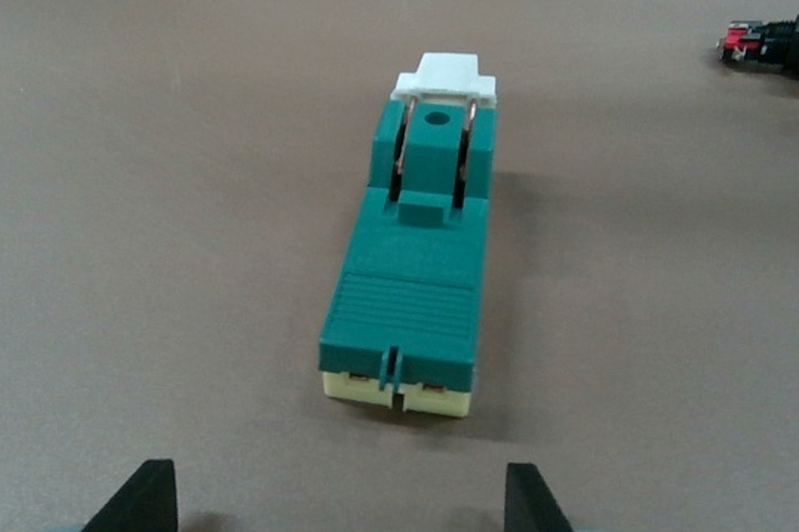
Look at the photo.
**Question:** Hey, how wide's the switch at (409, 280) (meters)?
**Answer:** Roughly 0.043 m

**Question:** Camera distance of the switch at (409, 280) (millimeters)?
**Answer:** Roughly 171 mm

